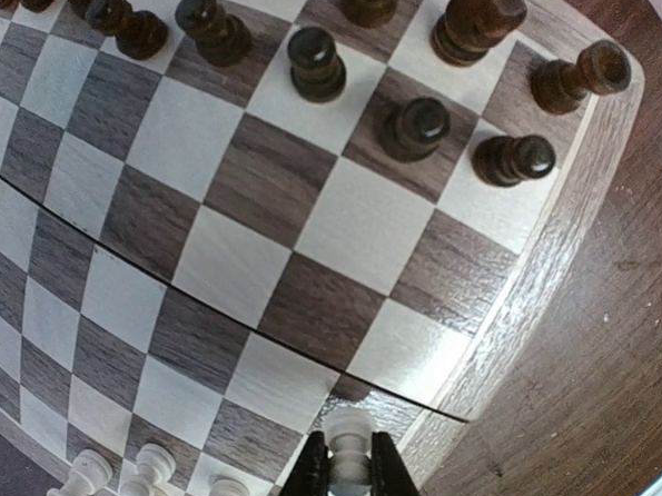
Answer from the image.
- Compute the depth of the spot at pixel x=254, y=65 in camera coordinates. [mm] Just the number.
= 99
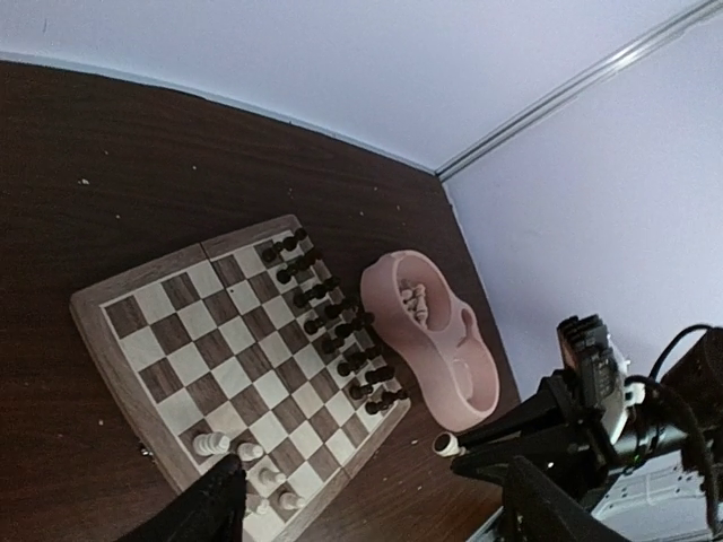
- Compute the depth of the spot at pixel x=403, y=162 in camera coordinates. [mm] Just the number.
= 804
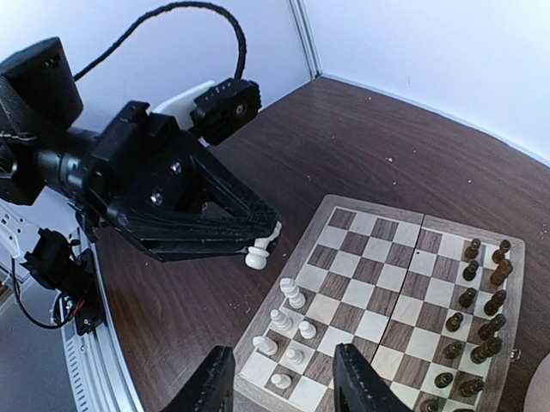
- Compute the depth of the spot at pixel x=495, y=301 in camera coordinates. [mm] Just the number.
= 222
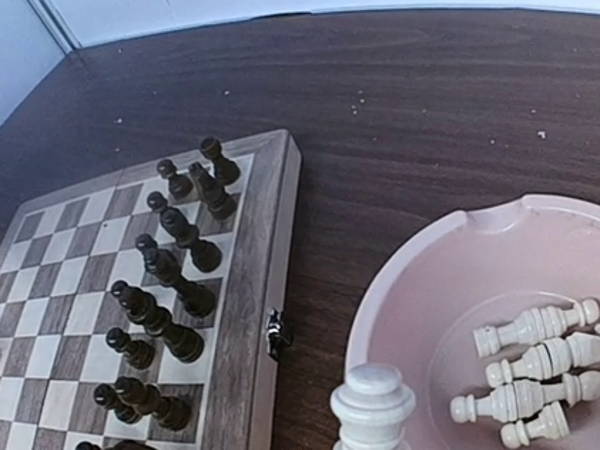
- Compute the depth of the spot at pixel x=9, y=366 in camera coordinates. [mm] Just the number.
= 287
